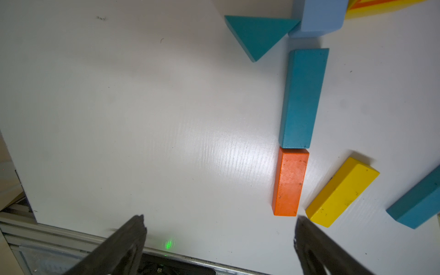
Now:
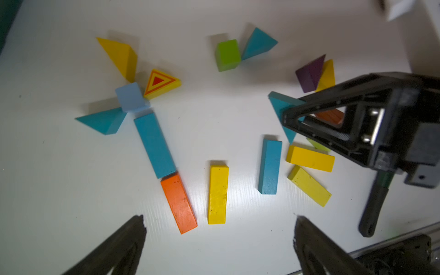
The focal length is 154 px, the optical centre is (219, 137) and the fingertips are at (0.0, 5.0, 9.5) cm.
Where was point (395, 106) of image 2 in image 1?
out of view
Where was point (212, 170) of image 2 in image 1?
[357, 167]
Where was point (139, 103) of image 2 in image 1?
[336, 23]
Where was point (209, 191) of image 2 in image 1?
[332, 187]
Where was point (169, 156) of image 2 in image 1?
[311, 127]
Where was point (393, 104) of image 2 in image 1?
out of view
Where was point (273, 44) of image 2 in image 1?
out of view
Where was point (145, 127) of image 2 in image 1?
[304, 69]
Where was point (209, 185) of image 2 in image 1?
[335, 180]
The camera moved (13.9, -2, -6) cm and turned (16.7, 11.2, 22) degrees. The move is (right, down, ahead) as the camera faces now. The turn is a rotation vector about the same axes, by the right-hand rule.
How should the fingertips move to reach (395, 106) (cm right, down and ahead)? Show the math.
Match in image 1: out of view, so can't triangulate
Depth by eye ≈ 11.4 cm
Right of the camera ≈ 13.1 cm
Down from the camera ≈ -2.1 cm
Offset = (right, down, depth) - fingertips = (13.1, -2.1, 11.4) - (0.0, 5.0, 9.5) = (13.1, -7.1, 1.9) cm
Between the fingers? no
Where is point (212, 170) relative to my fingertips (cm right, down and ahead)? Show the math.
Match in image 1: (357, 167)
Lens distortion: small
Corrected for the turn = (357, 167) rotated by (-16.7, -11.2, -22) degrees = (324, 163)
Parallax in x = 324 - 212 = 112 px
Pixels from centre = 324 - 219 = 105 px
Depth = (focal length · move right - pixels from centre · move ahead) / parallax = (154 · 13.9 - 105 · (-6)) / 112 = (2140.6 - (-630)) / 112 = 2770.6 / 112 = 24.7 cm
Right of the camera ≈ -1.1 cm
Down from the camera ≈ 5.0 cm
Offset = (right, down, depth) - fingertips = (-1.1, 5.0, 24.7) - (0.0, 5.0, 9.5) = (-1.1, 0.0, 15.2) cm
Between the fingers? no
